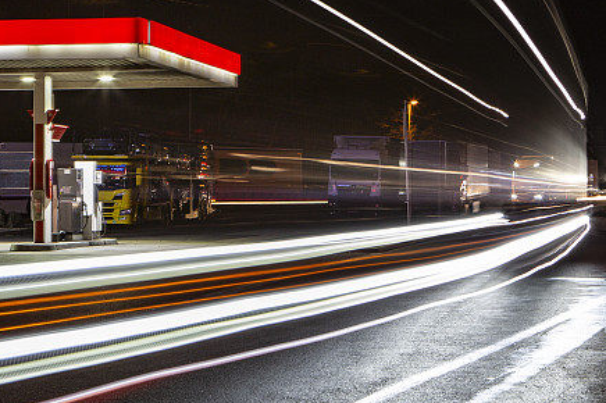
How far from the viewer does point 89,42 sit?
87.1 ft

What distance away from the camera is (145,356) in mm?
11229

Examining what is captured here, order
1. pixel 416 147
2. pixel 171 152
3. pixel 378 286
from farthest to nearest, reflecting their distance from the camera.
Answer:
pixel 416 147 > pixel 171 152 > pixel 378 286

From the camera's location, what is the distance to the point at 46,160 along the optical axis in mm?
29140

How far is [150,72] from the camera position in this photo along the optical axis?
30.6 meters

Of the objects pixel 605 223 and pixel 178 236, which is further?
pixel 605 223

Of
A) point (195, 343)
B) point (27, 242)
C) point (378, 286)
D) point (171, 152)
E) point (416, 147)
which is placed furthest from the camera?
point (416, 147)

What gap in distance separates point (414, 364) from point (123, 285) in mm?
9933

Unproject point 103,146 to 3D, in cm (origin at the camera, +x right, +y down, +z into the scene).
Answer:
(-833, -231, 4313)

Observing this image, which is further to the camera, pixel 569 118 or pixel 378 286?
pixel 569 118

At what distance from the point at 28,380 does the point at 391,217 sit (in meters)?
44.1

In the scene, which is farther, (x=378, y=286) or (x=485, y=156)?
(x=485, y=156)

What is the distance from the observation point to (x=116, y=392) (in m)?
9.28

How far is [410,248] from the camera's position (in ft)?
98.2

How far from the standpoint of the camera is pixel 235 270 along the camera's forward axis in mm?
22547

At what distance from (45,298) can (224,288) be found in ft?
10.1

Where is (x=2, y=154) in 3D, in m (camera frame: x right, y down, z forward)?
(-12.92, -2.01, 44.57)

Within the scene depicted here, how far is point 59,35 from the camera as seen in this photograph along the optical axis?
26677mm

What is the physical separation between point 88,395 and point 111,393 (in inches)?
8.0

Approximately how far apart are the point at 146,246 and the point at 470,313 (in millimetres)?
16385

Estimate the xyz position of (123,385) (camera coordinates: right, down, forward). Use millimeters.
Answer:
(-1669, 1712, 9623)

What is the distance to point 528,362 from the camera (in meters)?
10.8

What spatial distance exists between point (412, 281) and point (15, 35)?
43.0 ft
